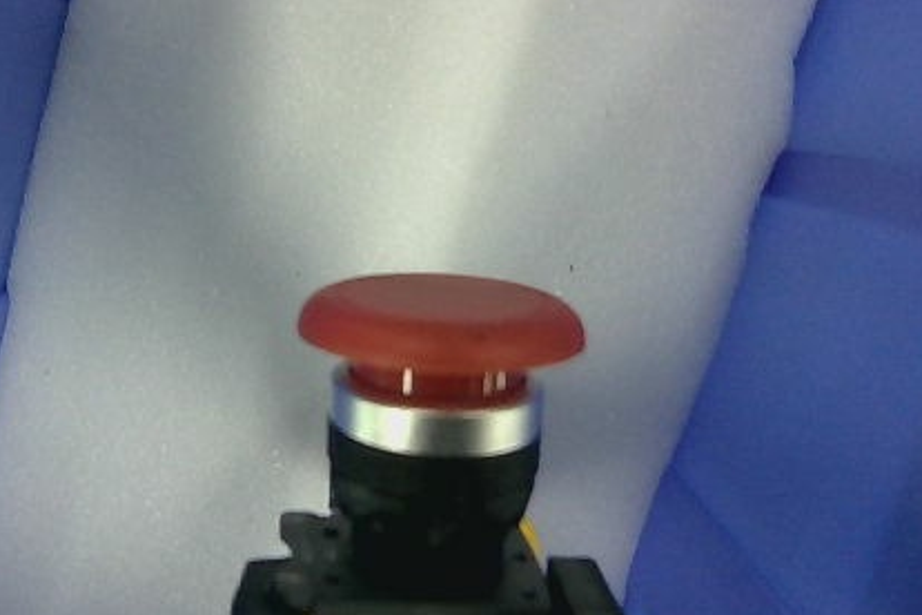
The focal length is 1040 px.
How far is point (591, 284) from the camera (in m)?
0.25
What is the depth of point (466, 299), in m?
0.16
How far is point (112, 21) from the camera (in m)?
0.25
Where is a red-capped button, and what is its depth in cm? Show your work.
Position in the image: (424, 337)
Opposite edges: (310, 340), (584, 340)
Span in the image = 584 - 310 = 274 px
Real span ≈ 4.1 cm
Distance from the camera = focal length × real span / span in the image = 1040 × 4.1 / 274 = 15.6 cm
